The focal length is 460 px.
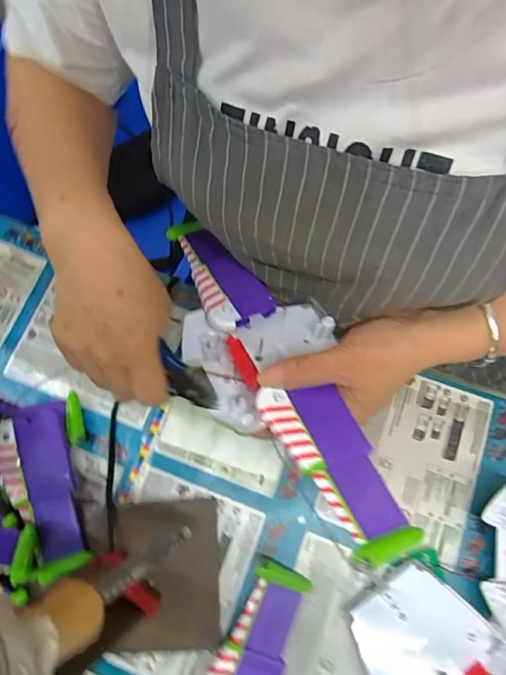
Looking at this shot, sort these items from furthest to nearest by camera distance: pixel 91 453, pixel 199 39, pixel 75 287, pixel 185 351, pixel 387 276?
1. pixel 91 453
2. pixel 185 351
3. pixel 75 287
4. pixel 387 276
5. pixel 199 39

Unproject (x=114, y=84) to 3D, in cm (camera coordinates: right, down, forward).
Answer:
(-10.7, -19.5, 35.3)

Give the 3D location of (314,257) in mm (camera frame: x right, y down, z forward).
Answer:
(38, -50, 282)

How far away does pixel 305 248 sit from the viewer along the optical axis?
281mm

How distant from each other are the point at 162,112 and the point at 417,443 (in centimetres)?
30.1

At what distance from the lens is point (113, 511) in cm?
34.6

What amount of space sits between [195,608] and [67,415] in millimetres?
174

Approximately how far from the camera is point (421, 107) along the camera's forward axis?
20.7cm

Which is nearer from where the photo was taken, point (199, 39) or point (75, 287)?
point (199, 39)

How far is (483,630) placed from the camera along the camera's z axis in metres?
0.307

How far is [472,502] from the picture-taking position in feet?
1.150

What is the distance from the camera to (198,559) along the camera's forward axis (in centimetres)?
33.8

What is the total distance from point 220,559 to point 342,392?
16.2 cm

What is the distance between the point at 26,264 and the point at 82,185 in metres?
0.161

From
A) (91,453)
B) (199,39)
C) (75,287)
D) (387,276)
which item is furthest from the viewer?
(91,453)

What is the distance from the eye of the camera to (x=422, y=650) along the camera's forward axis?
0.307 m

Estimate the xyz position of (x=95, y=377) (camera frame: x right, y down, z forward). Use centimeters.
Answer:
(-11.0, 2.8, 32.1)

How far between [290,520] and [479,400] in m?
0.180

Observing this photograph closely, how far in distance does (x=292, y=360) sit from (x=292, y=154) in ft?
0.405

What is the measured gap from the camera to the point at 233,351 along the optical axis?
1.085 ft

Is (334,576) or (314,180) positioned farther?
(334,576)

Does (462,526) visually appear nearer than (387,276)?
No

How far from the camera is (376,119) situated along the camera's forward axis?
0.217 meters
